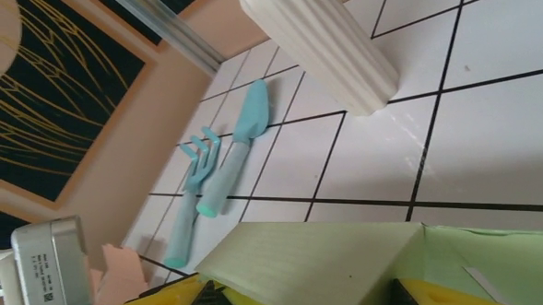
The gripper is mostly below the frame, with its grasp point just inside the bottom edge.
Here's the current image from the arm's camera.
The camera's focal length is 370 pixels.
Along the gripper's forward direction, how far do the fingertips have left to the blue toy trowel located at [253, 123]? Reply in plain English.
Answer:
Approximately 15 inches.
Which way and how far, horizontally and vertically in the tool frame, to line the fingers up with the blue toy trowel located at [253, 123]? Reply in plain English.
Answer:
The sideways and vertical offset from the gripper's axis to the blue toy trowel located at [253, 123] is 2 inches to the left and 4 inches down.
